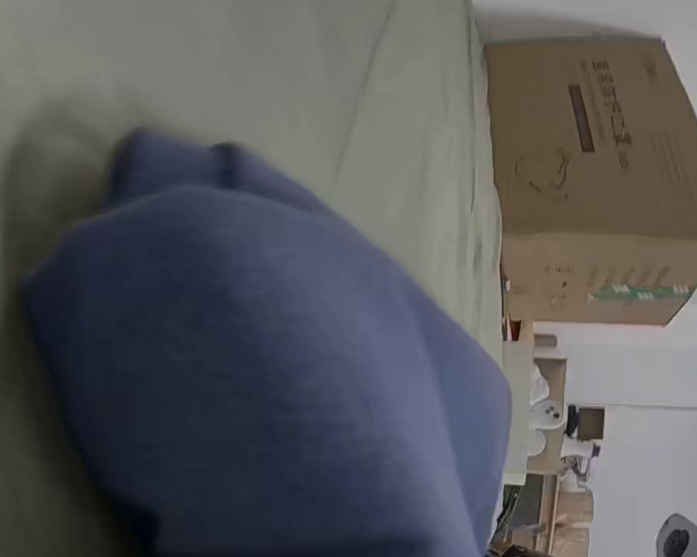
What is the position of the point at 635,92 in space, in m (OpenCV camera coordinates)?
(0.653, -0.477, 0.868)

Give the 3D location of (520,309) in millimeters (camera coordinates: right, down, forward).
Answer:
(470, 69, 1164)

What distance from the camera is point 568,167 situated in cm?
85.0

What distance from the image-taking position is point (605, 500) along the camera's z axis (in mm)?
2272

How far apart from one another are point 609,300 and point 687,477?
90.35 inches

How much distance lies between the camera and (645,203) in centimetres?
76.5

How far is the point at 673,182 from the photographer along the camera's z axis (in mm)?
758

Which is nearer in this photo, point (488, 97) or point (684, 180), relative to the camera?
point (684, 180)

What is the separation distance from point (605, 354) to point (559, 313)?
1.839 meters

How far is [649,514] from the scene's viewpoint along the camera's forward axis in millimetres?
2149

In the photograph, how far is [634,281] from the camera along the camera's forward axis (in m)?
0.897

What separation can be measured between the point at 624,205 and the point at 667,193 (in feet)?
0.346

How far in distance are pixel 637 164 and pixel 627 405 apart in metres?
2.344

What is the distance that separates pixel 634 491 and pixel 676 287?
2178 millimetres

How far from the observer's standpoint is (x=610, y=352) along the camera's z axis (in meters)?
2.570

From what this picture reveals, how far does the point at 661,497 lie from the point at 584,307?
219.4 cm

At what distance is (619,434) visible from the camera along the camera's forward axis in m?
2.435

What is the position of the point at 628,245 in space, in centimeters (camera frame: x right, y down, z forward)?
(54.8, -9.5, 78.0)

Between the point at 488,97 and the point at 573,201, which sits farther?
the point at 488,97

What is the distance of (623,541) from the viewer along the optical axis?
2.117 metres
